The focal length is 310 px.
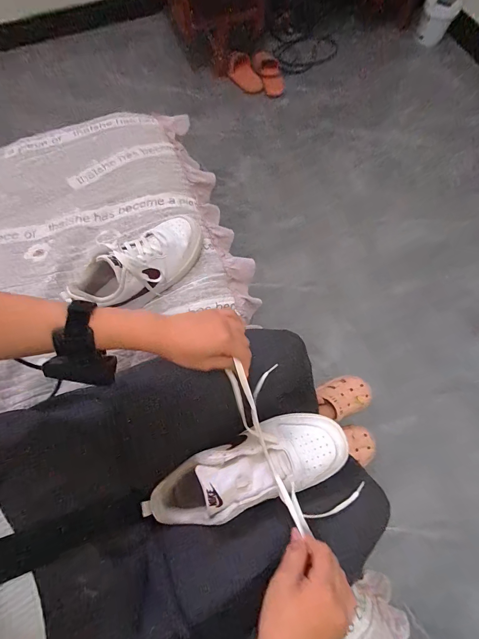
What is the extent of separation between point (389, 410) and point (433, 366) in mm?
220

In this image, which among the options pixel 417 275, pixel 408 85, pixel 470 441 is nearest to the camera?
pixel 470 441

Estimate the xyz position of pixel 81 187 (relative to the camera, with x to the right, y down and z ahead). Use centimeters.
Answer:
(-31.3, -26.1, 62.0)

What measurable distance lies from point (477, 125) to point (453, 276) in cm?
70.9

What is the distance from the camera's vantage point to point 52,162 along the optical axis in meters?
0.645

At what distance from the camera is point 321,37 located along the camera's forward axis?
4.968 feet

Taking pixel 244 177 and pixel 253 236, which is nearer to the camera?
pixel 253 236

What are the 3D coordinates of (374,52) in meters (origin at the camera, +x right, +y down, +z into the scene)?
(0.672, -1.328, 1.559)

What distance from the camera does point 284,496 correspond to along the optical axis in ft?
1.215

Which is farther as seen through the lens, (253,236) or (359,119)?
(359,119)

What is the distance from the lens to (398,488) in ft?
2.837

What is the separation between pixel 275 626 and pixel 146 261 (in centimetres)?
46.2

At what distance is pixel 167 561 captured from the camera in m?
0.359

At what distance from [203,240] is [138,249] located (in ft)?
0.482

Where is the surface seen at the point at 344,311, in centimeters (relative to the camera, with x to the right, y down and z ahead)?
(34.4, -2.7, 102.7)

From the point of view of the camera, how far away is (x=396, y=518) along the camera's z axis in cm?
84.3

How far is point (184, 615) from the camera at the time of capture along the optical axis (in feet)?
1.086

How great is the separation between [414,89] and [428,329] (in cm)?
142.1

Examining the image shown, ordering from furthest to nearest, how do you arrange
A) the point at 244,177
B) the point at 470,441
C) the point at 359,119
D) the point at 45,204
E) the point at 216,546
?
the point at 359,119, the point at 244,177, the point at 470,441, the point at 45,204, the point at 216,546

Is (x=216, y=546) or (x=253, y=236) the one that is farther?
(x=253, y=236)

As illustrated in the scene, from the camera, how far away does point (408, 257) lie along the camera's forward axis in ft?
3.724

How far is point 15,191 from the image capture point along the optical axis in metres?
0.614

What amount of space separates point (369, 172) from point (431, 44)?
0.844m
